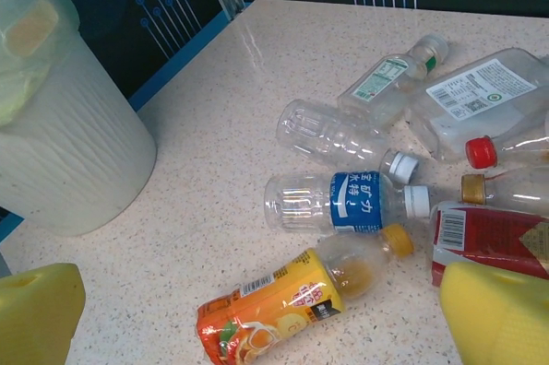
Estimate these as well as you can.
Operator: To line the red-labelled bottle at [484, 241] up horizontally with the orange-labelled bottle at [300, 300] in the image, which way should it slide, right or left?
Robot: Left.
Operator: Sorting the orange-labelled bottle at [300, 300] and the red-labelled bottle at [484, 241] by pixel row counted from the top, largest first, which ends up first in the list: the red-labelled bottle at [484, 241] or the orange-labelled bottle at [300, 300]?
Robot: The orange-labelled bottle.
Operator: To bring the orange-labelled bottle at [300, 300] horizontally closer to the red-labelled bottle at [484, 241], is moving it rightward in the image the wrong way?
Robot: No.
